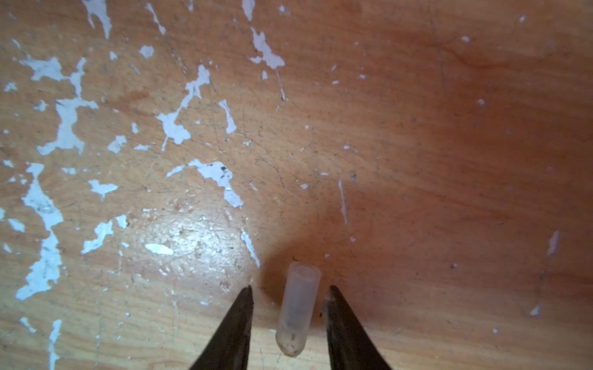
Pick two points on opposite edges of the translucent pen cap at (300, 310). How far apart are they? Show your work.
Actual size: about 1.5 cm
Opposite edges: (281, 306), (312, 313)
Apparent size = sqrt((312 - 281)^2 + (313 - 306)^2) = 32 px
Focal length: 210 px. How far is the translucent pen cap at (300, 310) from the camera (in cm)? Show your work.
Distance = focal length * actual size / apparent size = 210 * 1.5 / 32 = 9.8 cm
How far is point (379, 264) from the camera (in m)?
0.104
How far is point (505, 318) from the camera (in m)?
0.105
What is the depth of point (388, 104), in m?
0.097
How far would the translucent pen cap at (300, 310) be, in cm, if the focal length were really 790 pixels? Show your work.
Distance = focal length * actual size / apparent size = 790 * 1.5 / 32 = 37.0 cm
